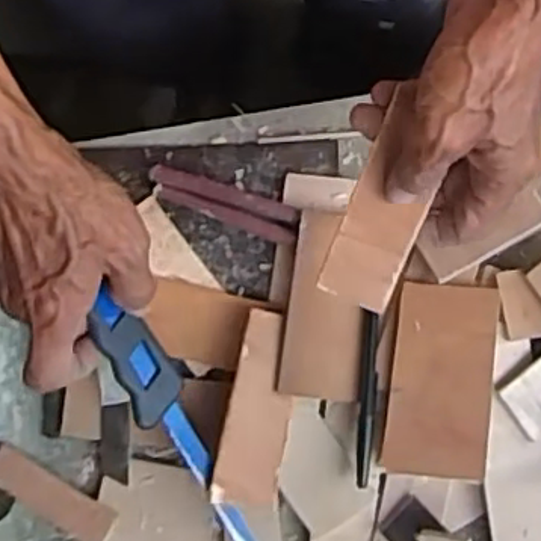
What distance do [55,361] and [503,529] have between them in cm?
27.4

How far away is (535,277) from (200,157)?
8.97 inches

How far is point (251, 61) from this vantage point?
103.7 cm

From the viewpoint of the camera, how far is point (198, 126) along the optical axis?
1.907 ft

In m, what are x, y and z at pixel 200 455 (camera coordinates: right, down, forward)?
(-0.038, 0.103, 0.519)

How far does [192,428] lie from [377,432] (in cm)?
10.7

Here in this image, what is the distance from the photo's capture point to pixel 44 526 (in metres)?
0.566

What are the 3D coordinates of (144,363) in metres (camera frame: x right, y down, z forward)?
(-0.069, 0.050, 0.509)

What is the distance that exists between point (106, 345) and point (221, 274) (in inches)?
3.77

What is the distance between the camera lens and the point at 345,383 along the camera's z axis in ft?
1.750

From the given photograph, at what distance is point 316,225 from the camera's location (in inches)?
21.33

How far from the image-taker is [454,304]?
1.736ft

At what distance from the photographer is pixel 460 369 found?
52.0 cm

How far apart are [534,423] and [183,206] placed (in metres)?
0.258

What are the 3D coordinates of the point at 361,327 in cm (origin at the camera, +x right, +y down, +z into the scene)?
(5.7, 3.4, 53.7)

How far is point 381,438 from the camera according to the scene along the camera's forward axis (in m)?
0.527

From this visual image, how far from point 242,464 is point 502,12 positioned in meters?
0.302

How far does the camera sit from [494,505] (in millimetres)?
525
